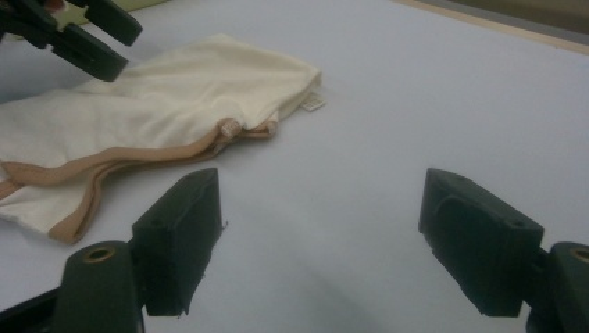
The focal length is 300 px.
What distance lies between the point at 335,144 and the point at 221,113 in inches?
3.32

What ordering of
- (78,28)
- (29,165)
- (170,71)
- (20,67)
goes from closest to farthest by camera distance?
(29,165) → (78,28) → (170,71) → (20,67)

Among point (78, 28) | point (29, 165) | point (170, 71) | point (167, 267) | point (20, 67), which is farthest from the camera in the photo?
point (20, 67)

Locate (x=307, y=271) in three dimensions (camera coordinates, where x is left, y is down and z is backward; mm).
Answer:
(-7, 51, -148)

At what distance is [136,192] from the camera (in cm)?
18.0

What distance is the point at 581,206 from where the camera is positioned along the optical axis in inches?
7.05

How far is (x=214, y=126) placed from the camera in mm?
196

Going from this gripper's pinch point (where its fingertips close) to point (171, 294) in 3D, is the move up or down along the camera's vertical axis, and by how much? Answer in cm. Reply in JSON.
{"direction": "down", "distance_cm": 2.3}

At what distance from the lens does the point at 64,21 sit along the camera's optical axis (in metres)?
0.338

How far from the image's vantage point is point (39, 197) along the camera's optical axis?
0.164m

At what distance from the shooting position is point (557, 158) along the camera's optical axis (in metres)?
0.207

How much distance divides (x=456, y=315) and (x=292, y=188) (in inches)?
4.11

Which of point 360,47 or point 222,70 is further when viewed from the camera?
point 360,47

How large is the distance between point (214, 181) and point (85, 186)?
4.84 inches

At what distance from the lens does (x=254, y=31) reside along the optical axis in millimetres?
345

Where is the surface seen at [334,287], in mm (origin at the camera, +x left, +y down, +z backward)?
(-19, 57, -142)

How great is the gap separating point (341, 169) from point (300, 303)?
88 mm

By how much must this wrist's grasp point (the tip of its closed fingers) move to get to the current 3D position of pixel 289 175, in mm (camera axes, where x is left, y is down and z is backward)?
(12, -1, -80)

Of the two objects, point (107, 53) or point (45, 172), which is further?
point (107, 53)

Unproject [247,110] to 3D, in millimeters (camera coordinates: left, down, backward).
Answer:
(34, -42, -225)

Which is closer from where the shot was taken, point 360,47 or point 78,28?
point 78,28

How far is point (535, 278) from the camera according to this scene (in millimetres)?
64

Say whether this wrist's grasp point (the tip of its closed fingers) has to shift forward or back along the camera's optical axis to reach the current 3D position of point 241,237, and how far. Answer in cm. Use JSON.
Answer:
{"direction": "forward", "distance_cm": 4.8}

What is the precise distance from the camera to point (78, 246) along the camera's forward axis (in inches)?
6.09

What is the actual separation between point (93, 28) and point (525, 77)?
1.511 feet

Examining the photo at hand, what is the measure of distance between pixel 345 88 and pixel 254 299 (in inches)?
7.56

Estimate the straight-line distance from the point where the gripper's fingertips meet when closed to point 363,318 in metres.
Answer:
0.068
